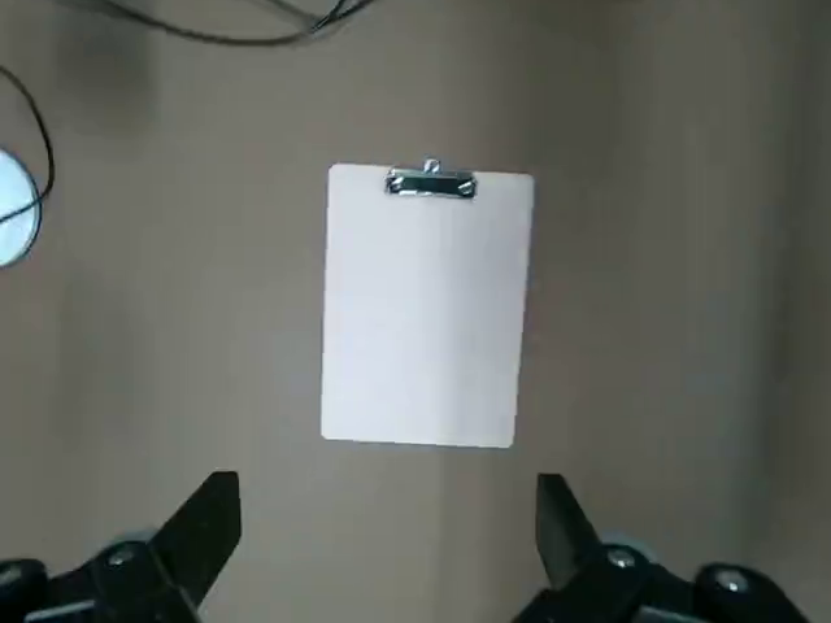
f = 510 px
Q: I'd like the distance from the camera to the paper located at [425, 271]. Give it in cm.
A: About 55.7 cm
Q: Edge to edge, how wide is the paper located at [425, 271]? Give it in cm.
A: About 22.1 cm
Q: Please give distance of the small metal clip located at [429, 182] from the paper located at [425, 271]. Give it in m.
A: About 0.097 m
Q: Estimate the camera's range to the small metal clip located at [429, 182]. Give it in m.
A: About 0.544 m
